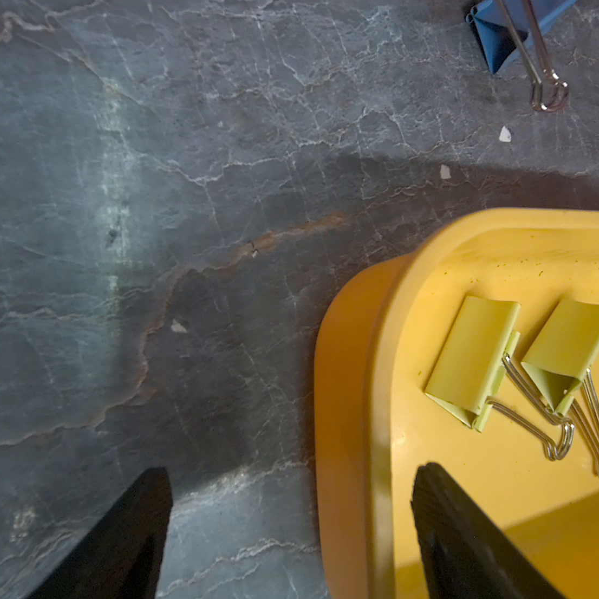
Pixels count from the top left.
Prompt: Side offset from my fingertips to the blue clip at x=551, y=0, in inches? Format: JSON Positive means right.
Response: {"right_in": 5.4}

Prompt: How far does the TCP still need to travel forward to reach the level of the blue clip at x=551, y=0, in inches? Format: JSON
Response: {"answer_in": 6.7}

